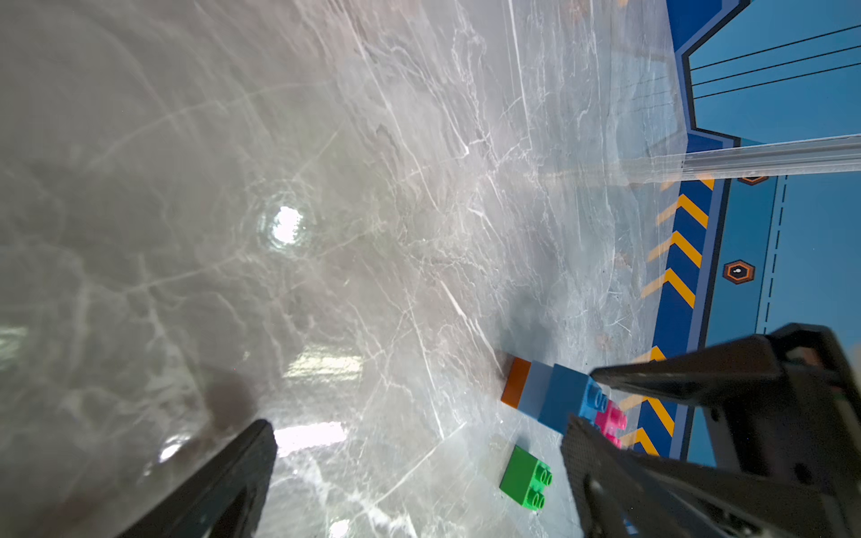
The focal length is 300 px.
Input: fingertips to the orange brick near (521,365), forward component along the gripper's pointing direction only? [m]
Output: 0.096 meters
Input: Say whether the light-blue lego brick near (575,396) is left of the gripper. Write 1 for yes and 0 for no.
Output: 0
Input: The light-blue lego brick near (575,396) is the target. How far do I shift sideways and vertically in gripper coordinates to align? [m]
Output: 0.084 meters right; 0.046 meters down
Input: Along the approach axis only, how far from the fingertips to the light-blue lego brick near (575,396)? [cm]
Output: 5.3 centimeters
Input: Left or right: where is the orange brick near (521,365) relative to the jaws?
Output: right
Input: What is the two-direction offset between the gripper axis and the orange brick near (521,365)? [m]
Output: 0.070 meters right; 0.066 meters down
